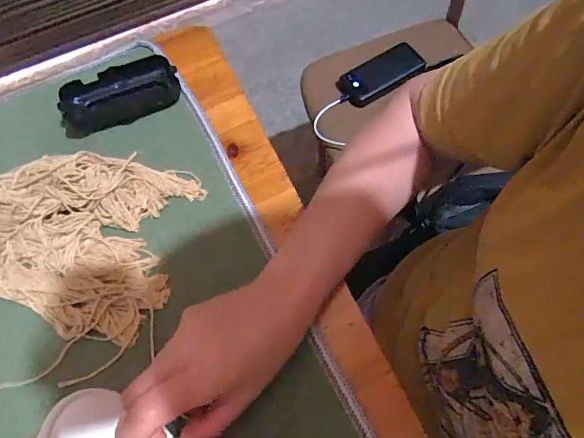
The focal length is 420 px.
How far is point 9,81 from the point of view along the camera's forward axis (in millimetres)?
1453

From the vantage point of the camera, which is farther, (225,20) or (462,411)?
(225,20)

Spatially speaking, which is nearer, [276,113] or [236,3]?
[276,113]

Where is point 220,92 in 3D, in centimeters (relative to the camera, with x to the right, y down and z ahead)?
(-7.5, -13.4, 44.8)

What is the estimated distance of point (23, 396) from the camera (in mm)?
318

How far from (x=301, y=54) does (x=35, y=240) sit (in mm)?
1315

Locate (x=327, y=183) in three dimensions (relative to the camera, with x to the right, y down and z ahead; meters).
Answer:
(0.030, -0.029, 0.352)

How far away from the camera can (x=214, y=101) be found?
445 millimetres

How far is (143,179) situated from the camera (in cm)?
37.4

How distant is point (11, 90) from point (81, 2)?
39.1cm

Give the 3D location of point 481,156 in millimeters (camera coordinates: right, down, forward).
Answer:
(147, -48, 329)

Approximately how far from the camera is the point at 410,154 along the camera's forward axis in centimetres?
35.4

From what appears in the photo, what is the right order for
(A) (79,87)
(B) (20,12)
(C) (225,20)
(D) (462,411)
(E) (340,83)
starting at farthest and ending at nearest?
(C) (225,20), (B) (20,12), (E) (340,83), (A) (79,87), (D) (462,411)

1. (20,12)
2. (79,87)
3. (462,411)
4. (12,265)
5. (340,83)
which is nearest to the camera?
(462,411)

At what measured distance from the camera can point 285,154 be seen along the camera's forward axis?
114.2 cm

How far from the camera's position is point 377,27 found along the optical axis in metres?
1.491

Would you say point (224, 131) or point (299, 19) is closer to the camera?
point (224, 131)

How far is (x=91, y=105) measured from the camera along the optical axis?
0.424m

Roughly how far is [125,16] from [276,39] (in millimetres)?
541

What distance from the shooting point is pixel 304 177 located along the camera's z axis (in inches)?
45.37

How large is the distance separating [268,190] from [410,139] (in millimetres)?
133

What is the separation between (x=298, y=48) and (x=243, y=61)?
200mm

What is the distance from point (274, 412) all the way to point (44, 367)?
0.179 m
